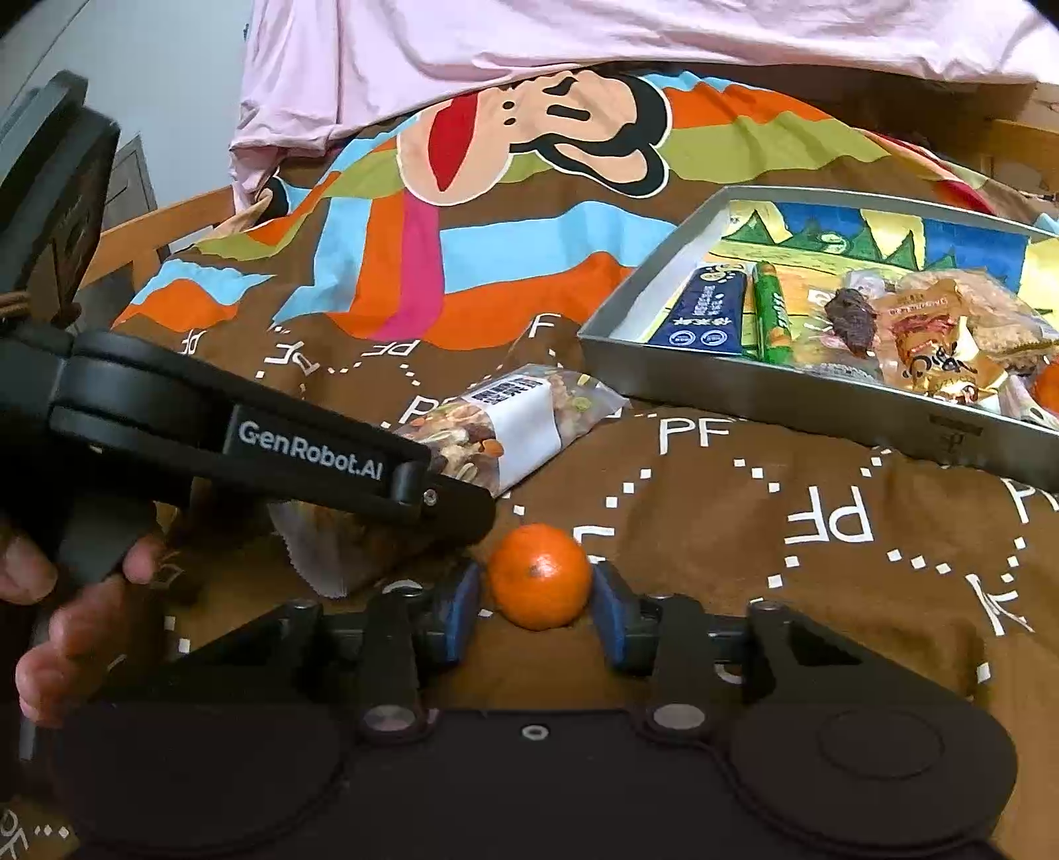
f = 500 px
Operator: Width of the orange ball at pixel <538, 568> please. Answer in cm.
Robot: 3 cm
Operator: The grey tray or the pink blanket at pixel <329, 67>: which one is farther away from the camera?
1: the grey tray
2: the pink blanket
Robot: 2
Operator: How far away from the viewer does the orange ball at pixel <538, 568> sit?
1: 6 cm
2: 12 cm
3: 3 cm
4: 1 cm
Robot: 2
